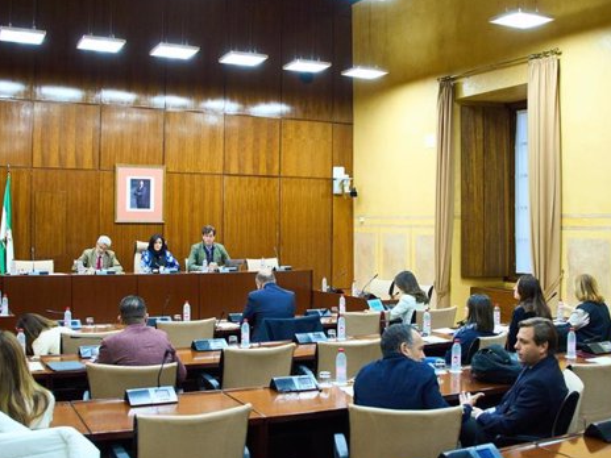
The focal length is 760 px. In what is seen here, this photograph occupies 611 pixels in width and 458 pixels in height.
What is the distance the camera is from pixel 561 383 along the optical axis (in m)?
3.45

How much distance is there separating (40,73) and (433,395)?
9436 mm

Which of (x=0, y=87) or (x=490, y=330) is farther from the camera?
(x=0, y=87)

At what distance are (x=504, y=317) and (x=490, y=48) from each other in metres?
3.59

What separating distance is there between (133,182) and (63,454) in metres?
9.32

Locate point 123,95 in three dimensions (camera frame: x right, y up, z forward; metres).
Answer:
(-2.74, 2.02, 11.66)

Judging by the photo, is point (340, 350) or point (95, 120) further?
point (95, 120)

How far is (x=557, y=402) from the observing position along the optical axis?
3407 millimetres

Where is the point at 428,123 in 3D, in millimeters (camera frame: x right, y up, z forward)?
(1826, 1573, 11135)

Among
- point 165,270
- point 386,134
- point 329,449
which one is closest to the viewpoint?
point 329,449

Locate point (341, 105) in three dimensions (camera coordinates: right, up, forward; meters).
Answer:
(0.63, 2.14, 13.14)

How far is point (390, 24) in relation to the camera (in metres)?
12.2

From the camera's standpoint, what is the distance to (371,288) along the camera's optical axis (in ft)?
39.8

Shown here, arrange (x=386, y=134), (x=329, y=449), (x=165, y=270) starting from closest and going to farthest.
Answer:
(x=329, y=449) < (x=165, y=270) < (x=386, y=134)

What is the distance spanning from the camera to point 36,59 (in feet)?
36.6

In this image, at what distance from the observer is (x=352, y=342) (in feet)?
17.2

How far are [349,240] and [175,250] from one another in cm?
303

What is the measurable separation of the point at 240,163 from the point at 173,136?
114 cm

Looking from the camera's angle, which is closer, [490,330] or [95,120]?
[490,330]

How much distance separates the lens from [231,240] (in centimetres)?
1220

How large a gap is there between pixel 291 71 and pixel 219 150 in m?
1.87

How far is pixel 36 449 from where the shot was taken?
252 cm

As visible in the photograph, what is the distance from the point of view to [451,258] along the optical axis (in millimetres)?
10626
